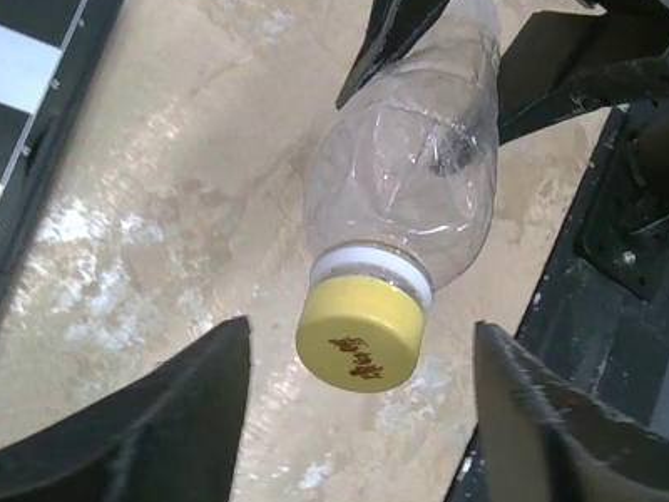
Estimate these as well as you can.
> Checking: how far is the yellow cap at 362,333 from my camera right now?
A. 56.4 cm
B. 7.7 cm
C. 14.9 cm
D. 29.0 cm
C
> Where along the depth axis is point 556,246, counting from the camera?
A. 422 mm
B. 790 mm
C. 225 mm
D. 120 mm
A
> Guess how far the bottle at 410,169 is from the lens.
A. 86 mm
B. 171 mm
B
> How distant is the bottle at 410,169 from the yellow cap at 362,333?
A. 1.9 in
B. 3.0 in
A
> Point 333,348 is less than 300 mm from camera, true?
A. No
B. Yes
B
